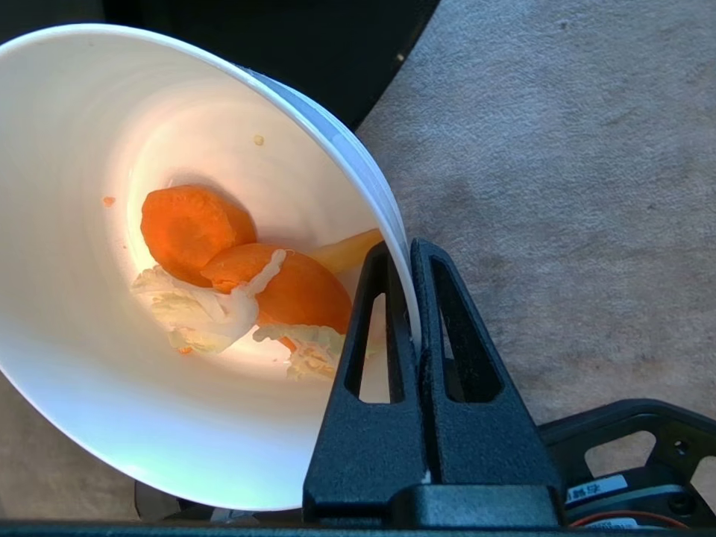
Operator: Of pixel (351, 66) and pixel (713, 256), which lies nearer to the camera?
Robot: pixel (351, 66)
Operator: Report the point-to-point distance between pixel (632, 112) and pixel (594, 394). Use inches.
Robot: 16.7
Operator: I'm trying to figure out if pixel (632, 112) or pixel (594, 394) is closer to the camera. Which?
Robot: pixel (632, 112)
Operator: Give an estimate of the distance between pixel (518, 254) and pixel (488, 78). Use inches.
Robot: 9.9
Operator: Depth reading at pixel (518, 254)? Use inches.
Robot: 27.9
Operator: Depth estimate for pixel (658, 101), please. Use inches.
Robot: 23.8
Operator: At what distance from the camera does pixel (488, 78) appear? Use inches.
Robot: 25.2
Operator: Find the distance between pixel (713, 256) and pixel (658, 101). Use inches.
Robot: 9.3
